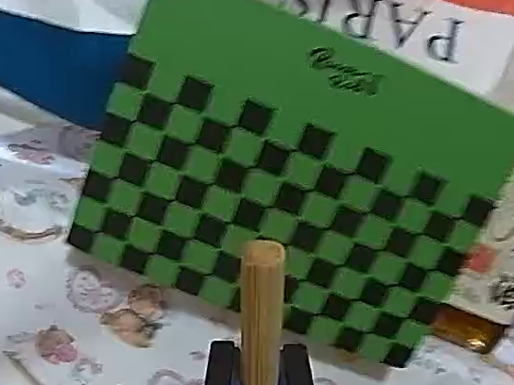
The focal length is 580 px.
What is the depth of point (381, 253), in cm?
25.2
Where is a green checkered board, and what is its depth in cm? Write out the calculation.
Pixel: (301, 184)
Endpoints: (108, 100), (468, 249)
Span in the image = sqrt((468 - 108)^2 + (249 - 100)^2) = 390 px
True span: about 17.2 cm
Distance = focal length * true span / span in the image = 580 * 17.2 / 390 = 25.6 cm
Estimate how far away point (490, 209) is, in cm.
24.4
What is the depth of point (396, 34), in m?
0.363
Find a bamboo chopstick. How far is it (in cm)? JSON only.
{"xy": [259, 335], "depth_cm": 10.3}
